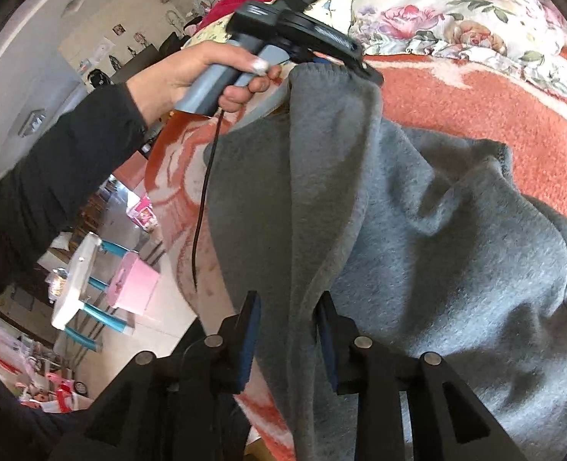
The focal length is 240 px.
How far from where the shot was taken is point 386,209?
133 millimetres

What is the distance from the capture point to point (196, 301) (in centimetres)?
23.4

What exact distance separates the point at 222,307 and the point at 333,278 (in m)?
0.132

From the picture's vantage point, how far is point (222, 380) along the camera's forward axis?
0.208 ft

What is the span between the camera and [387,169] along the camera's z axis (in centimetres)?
14.1

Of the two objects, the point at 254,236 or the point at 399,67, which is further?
the point at 399,67

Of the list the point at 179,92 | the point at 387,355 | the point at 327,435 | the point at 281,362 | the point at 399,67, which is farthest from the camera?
the point at 399,67

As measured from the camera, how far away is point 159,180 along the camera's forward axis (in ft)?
1.580

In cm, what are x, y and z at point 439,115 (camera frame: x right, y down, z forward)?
(15.3, -11.4, 17.3)

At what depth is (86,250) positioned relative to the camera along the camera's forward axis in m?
1.125

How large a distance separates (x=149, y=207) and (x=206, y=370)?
1.933 metres

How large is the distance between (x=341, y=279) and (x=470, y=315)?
0.076 m

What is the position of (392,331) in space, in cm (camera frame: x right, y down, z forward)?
(5.8, 5.3, 10.6)

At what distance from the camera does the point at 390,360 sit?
6.3 centimetres

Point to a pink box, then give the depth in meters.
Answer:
(133, 286), 1.167 meters

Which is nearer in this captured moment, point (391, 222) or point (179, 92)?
point (391, 222)

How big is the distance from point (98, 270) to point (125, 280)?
1.548 metres

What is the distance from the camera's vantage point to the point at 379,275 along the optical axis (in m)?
0.122

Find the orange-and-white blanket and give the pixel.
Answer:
[499,111]
